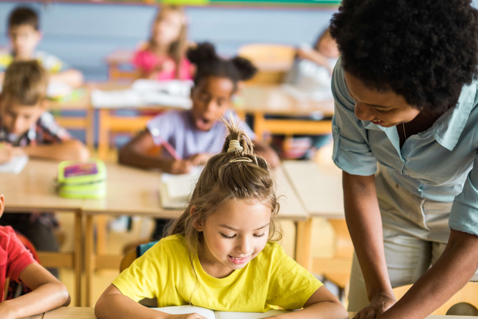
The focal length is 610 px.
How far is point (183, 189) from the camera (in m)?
2.178
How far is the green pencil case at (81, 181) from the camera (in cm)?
212.7
